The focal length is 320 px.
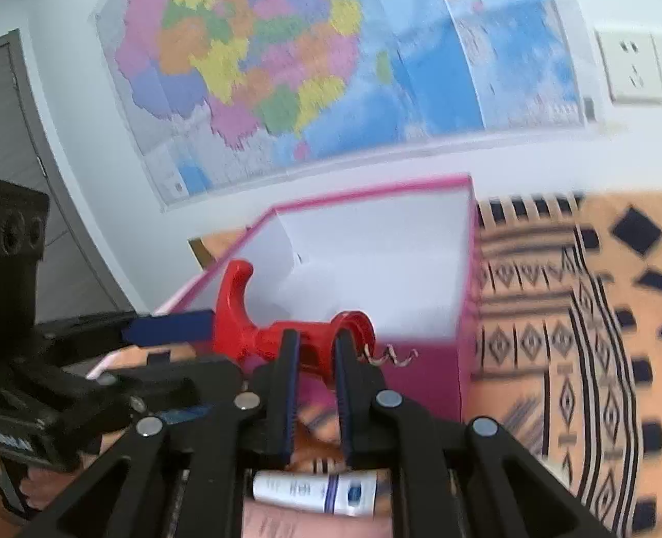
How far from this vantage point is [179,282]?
976mm

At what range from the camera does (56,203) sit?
993 millimetres

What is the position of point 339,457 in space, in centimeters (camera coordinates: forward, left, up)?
(22.4, -0.9, -15.3)

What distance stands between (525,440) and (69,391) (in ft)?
0.86

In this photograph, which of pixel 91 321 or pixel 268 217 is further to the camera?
pixel 268 217

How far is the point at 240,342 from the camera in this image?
0.15 m

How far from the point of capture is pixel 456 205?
349mm

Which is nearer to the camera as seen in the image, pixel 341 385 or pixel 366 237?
pixel 341 385

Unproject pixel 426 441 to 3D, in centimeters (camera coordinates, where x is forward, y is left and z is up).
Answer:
(6.3, -2.2, -4.0)

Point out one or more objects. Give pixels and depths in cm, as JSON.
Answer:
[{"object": "metal spiral", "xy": [392, 356], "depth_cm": 18.5}, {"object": "white tube", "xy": [317, 492], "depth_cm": 18.8}]

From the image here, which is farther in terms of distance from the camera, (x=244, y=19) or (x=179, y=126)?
(x=179, y=126)

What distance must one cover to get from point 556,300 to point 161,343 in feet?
1.14

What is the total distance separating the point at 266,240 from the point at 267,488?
334mm

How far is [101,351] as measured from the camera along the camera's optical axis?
13.9cm

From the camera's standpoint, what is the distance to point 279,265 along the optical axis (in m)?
0.48

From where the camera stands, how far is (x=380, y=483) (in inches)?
7.63

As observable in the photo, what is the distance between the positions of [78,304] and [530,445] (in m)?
1.58

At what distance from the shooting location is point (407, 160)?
0.40 meters
